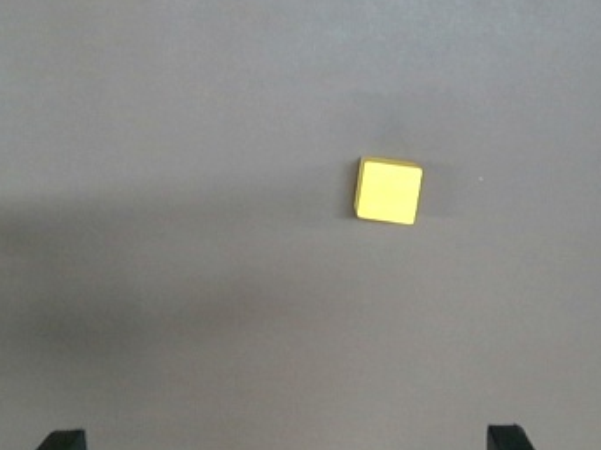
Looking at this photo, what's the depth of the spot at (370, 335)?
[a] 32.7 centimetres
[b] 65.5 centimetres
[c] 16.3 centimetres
b

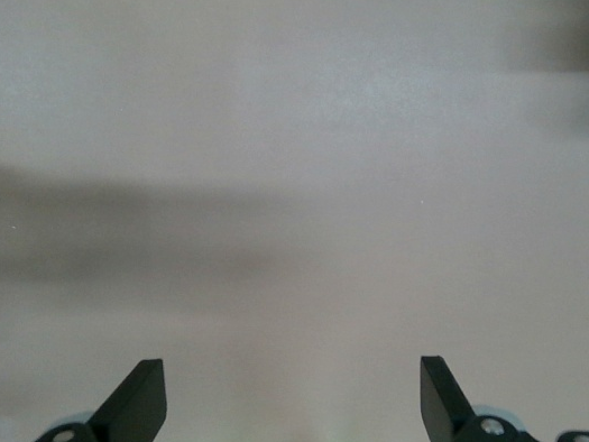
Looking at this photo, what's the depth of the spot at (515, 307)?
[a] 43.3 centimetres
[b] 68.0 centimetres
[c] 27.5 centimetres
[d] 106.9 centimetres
b

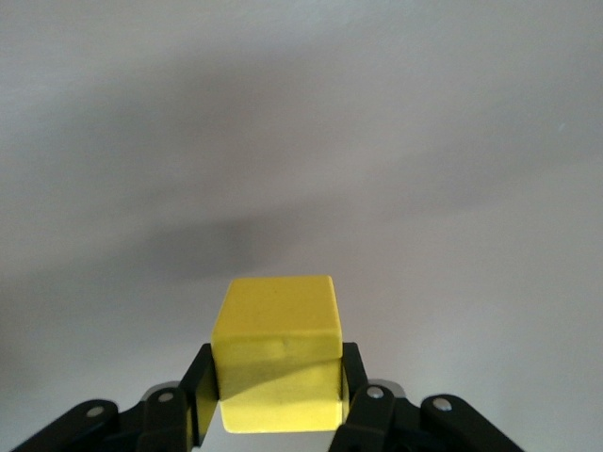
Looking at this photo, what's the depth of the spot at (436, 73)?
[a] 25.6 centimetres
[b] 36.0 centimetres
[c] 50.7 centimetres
a

